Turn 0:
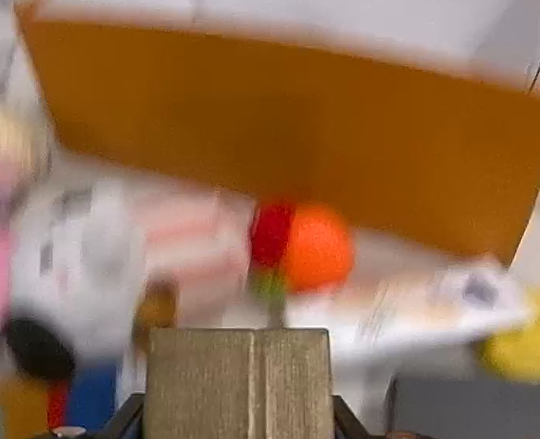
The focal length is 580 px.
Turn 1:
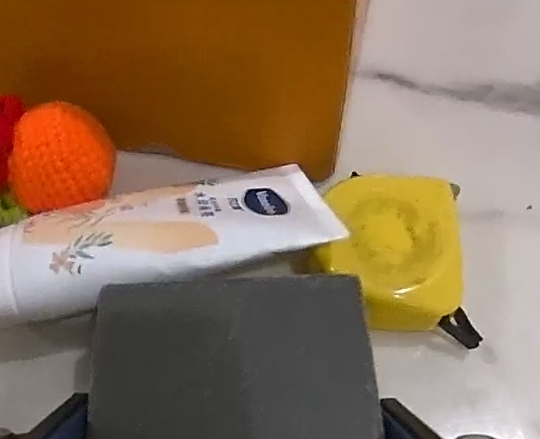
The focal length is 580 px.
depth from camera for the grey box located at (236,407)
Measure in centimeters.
12.0 centimetres
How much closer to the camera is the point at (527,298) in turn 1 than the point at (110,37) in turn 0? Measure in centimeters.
8.6 centimetres
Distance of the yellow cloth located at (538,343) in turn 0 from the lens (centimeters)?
24.6 centimetres
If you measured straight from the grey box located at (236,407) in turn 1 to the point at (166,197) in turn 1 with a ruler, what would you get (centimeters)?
8.0 centimetres
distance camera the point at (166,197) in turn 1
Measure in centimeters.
17.9 centimetres
